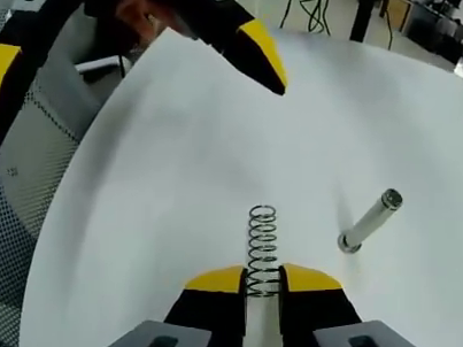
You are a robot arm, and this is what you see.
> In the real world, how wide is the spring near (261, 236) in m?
0.018
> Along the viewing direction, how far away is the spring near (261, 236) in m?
0.149
